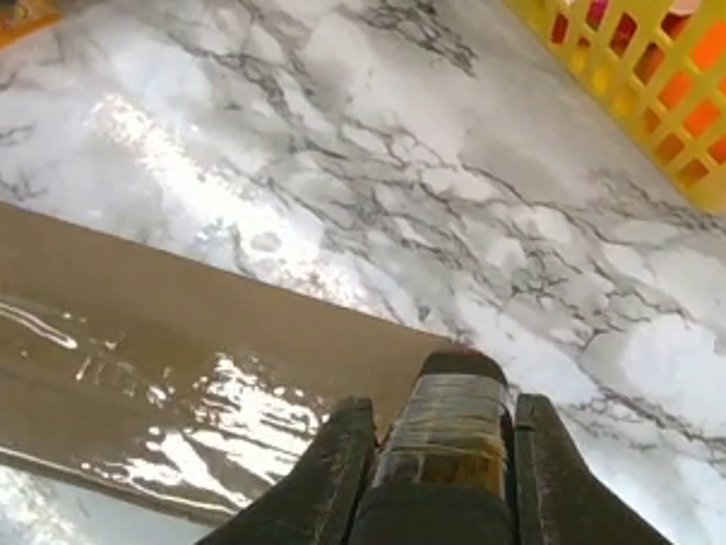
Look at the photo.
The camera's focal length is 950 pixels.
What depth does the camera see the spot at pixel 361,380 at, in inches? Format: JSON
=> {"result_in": 9.1}
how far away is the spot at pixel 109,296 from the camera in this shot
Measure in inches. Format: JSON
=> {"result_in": 9.8}
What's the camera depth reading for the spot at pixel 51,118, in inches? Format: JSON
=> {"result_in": 18.1}
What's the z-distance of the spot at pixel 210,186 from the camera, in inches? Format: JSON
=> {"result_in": 17.7}
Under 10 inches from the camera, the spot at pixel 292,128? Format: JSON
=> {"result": false}
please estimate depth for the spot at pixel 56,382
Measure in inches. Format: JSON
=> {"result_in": 9.6}
